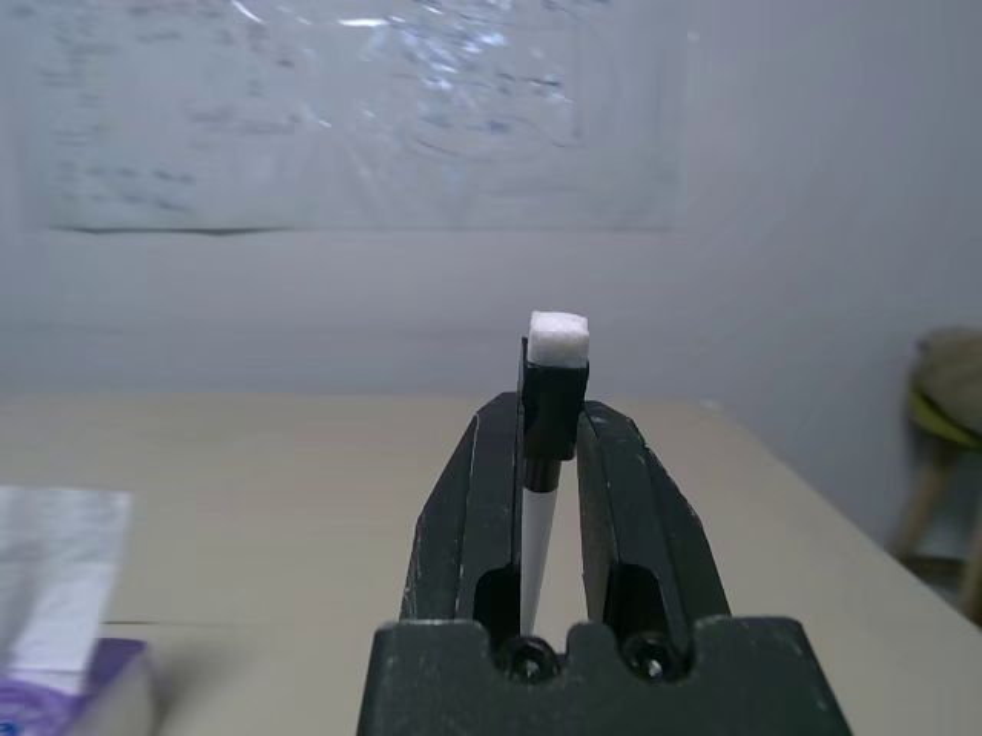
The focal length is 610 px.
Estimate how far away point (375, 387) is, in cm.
141.3
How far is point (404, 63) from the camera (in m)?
1.228
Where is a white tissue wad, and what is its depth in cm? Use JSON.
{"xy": [63, 535], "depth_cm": 31.6}
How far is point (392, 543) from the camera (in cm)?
57.8
